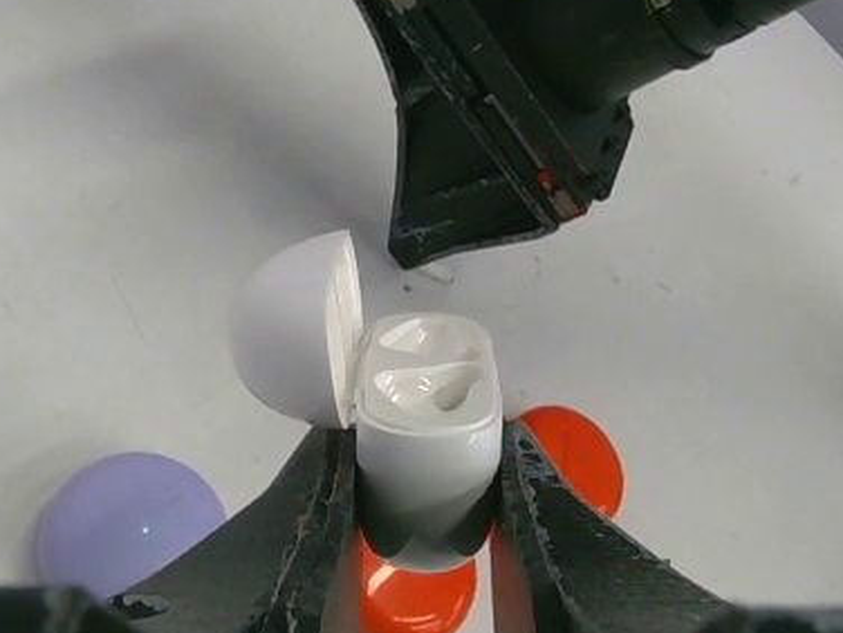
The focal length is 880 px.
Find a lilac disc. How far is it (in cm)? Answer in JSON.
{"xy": [133, 510], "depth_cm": 23.3}
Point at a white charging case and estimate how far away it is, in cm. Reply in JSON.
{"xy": [413, 380], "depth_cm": 12.7}
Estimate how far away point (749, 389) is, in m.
0.411
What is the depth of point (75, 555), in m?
0.223
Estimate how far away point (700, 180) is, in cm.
48.5
